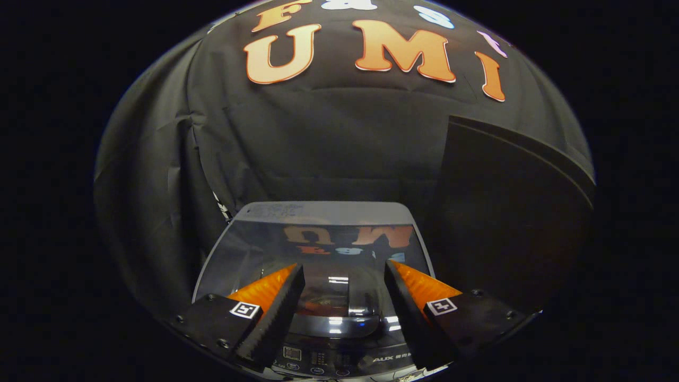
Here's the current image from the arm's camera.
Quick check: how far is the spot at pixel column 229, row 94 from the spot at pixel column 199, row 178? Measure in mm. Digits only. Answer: 427
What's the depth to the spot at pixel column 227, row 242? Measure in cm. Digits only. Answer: 26.3
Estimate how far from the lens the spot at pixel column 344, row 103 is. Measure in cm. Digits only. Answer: 47.9
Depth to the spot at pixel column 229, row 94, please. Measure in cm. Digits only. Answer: 45.6
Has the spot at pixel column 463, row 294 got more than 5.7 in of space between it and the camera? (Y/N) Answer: N
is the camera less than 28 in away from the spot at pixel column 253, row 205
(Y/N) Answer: Y
